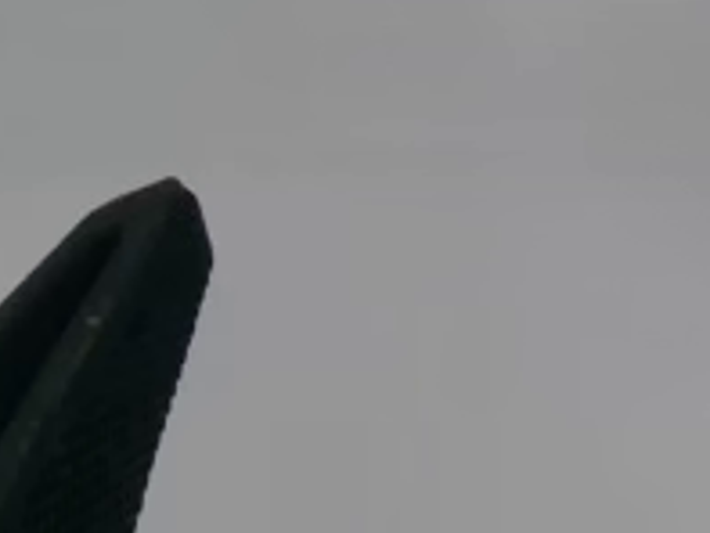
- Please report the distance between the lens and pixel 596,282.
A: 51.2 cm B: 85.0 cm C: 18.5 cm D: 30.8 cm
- D
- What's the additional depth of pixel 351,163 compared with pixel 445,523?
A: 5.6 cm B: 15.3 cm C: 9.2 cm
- C
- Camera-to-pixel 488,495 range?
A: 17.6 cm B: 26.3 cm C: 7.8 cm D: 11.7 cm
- B
